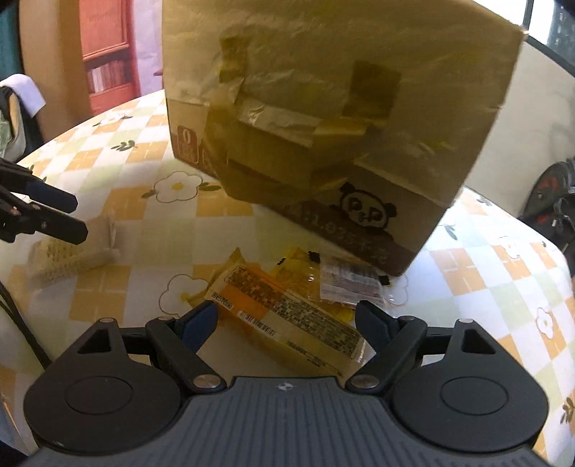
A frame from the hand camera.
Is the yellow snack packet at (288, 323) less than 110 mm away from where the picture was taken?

No

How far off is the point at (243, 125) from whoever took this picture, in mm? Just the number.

192

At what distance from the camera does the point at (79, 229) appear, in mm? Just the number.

156

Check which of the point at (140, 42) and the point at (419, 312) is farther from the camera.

point at (140, 42)

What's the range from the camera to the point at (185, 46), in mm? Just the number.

183

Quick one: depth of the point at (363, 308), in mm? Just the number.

115

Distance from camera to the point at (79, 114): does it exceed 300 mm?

Yes

